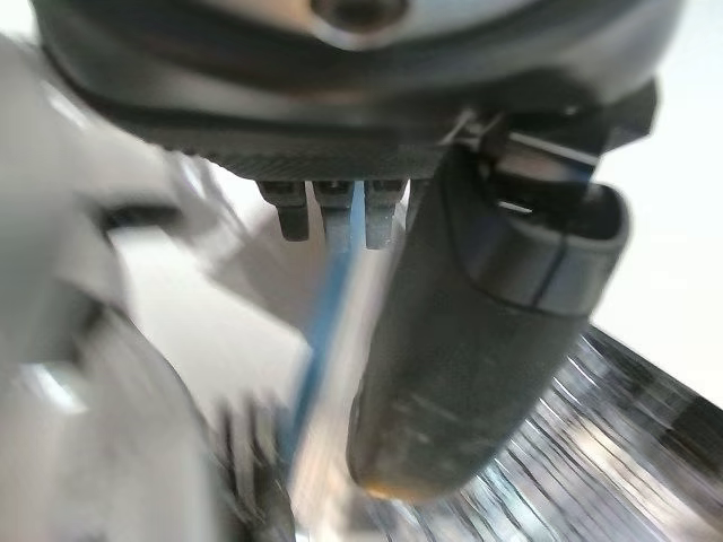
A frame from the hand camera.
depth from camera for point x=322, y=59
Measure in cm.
4.4
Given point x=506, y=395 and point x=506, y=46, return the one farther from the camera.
point x=506, y=395
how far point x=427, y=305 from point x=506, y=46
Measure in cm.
3.8
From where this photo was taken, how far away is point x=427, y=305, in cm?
5.9
